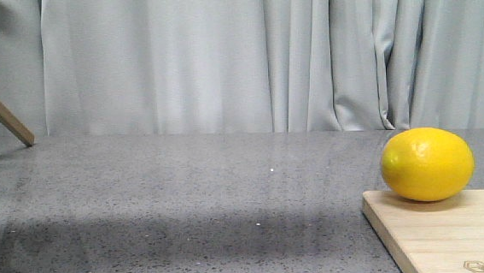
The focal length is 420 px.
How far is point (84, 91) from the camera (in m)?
0.69
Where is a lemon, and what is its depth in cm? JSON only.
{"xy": [427, 163], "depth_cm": 34.1}
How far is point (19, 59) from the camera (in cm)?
66.5
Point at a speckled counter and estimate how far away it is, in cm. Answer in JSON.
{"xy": [146, 240], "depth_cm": 35.8}
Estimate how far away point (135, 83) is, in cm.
69.3
